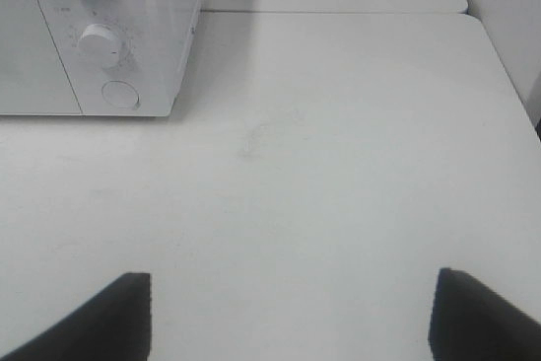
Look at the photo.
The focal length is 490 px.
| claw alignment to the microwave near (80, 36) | 0.185 m to the left; 0.031 m up. |
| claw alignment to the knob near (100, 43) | 0.163 m to the left; 0.027 m up. |
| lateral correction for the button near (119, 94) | 0.166 m to the left. |
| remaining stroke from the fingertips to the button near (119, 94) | 0.402 m. |
